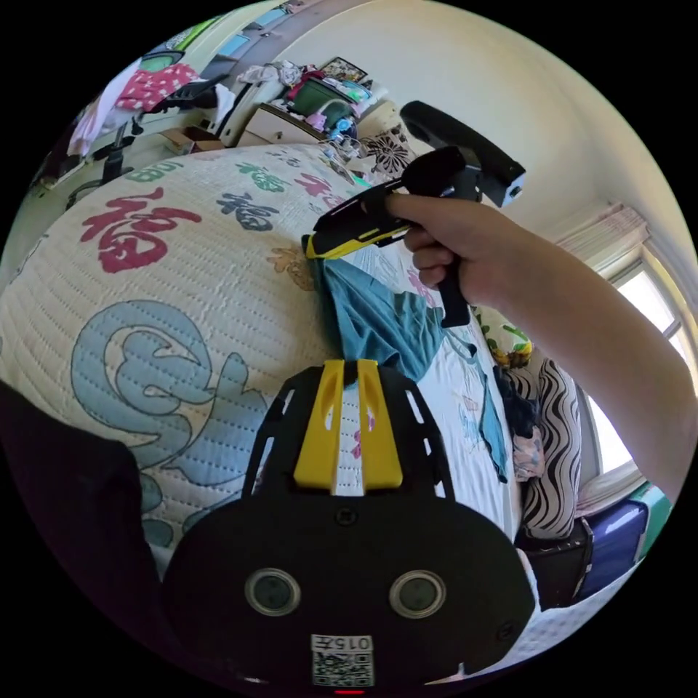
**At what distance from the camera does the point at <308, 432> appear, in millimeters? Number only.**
76

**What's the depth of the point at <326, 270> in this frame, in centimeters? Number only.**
22

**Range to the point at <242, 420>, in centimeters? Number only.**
12

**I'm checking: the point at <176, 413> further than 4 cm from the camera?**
yes

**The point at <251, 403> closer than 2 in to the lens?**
no

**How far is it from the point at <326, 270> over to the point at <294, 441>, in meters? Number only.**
0.19

